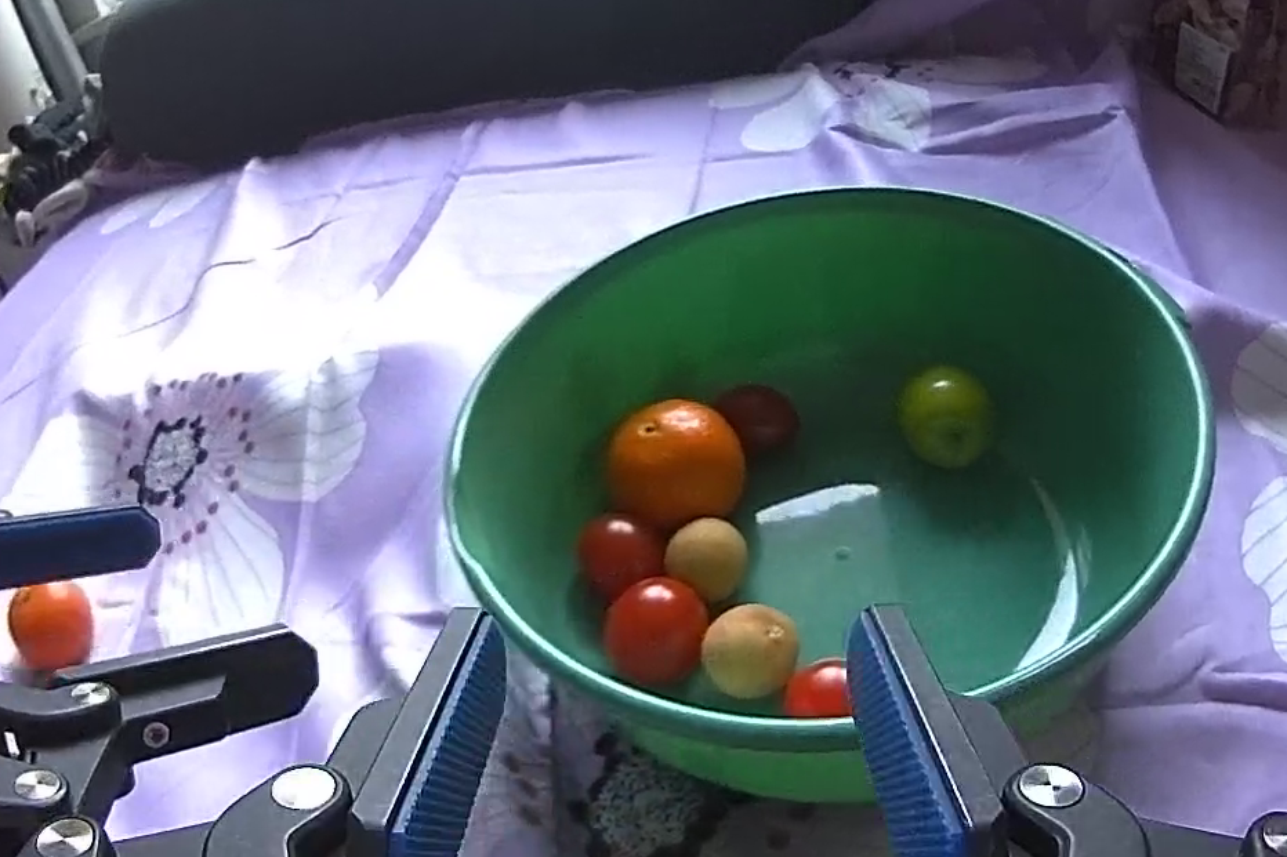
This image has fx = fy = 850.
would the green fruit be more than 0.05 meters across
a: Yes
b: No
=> b: No
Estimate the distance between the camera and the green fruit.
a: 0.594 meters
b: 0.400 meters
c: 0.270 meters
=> c: 0.270 meters
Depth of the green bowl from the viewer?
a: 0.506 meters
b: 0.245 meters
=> b: 0.245 meters
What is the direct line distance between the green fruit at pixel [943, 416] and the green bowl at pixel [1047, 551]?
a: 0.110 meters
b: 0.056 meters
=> b: 0.056 meters
